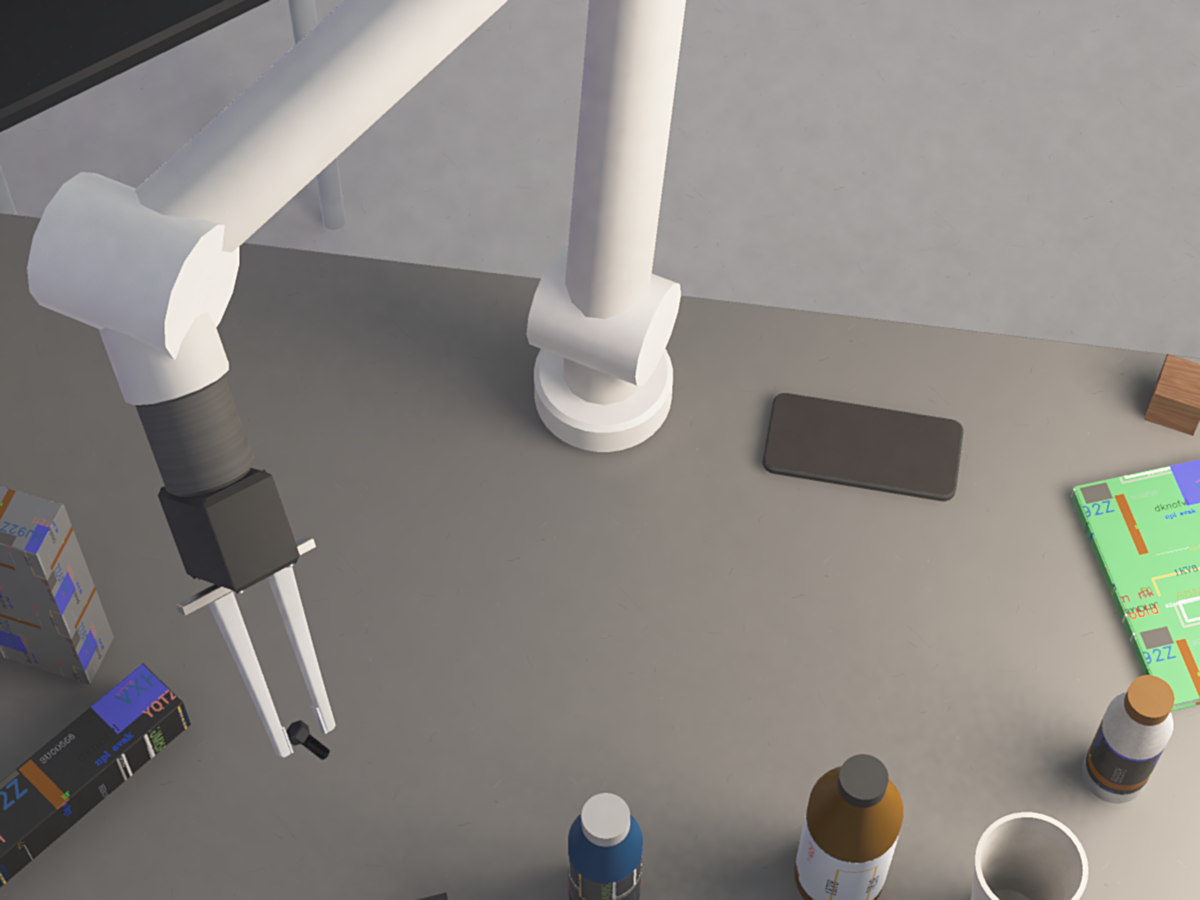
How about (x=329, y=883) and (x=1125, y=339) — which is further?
(x=1125, y=339)

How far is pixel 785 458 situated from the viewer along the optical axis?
171.7 cm

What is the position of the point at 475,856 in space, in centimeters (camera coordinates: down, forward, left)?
(27.3, 156.2, 8.4)

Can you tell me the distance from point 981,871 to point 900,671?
21.6cm

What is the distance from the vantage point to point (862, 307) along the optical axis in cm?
277.9

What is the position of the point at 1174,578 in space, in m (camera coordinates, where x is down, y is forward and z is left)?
(0.092, 1.662, -0.410)

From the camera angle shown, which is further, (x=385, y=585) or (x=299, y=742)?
(x=385, y=585)

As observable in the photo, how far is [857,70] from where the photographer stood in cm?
297.2

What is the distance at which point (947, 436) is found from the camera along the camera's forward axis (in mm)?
1728

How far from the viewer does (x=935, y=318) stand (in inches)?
109.10

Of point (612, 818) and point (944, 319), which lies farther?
point (944, 319)

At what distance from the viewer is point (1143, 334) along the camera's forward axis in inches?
108.70

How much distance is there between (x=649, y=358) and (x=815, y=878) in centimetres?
38.8

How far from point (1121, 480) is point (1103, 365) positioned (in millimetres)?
110

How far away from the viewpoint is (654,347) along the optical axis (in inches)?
65.21

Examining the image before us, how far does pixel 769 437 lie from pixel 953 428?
13.8cm

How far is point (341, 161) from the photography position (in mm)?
2890
